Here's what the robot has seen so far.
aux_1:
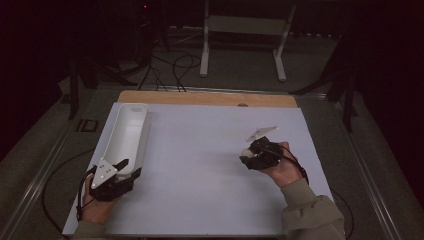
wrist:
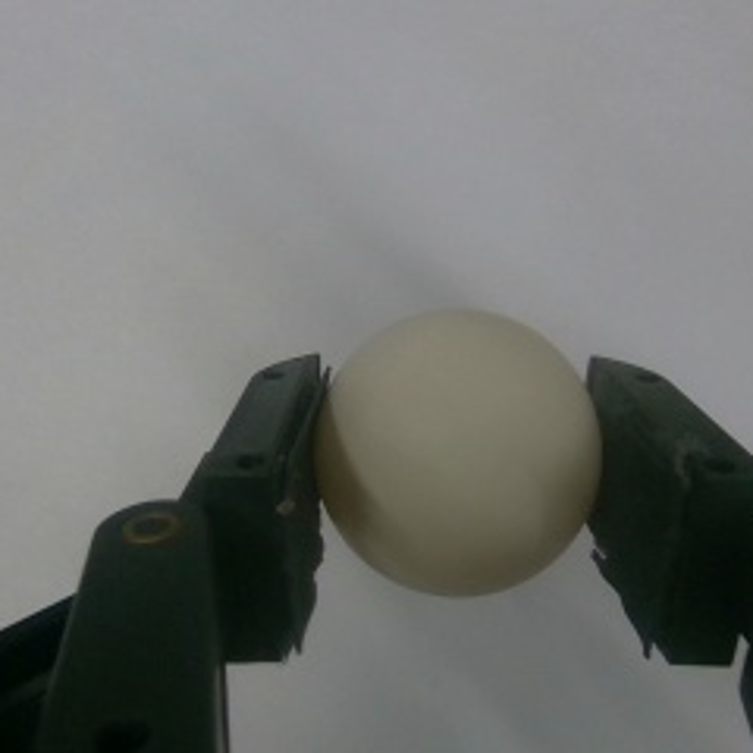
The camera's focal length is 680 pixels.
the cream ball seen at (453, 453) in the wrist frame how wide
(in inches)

1.5

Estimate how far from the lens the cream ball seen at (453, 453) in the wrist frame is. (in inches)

3.3

